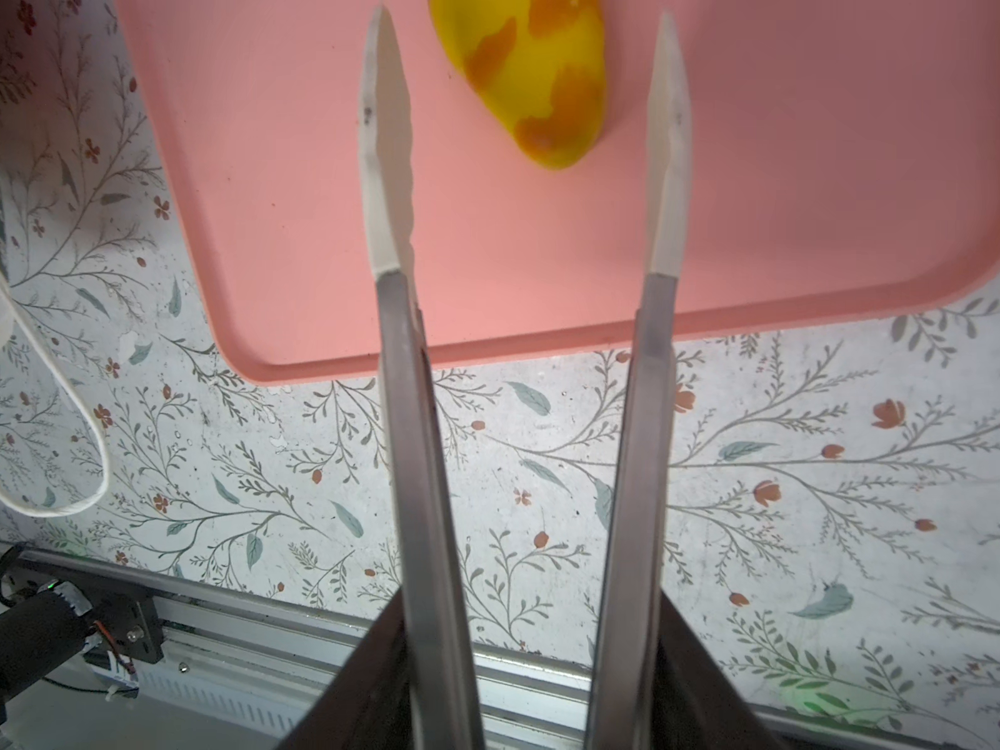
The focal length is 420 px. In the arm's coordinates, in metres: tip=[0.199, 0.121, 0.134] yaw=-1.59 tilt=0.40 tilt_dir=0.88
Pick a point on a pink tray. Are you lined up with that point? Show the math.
Pink tray: pixel (871, 110)
Spot straight below the gripper: (606, 417)
Offset right in the image ≈ 0.092 m
Offset up in the image ≈ 0.120 m
Image right, in the arm's axes = (cos(yaw), sin(yaw)) = (cos(-1.59), sin(-1.59)) = (-0.019, -1.000)
Image up, in the arm's axes = (-sin(yaw), cos(yaw)) = (1.000, -0.019)
Move = offset right × image right + offset up × image up = 0.092 × (-0.019, -1.000) + 0.120 × (1.000, -0.019) = (0.118, -0.094) m
New position = tip + move = (0.199, 0.121) + (0.118, -0.094) = (0.317, 0.027) m
Distance to move = √(0.118² + (-0.094)²) = 0.151 m
Lined up (within 0.02 m)? 0.151 ≥ 0.02, so no
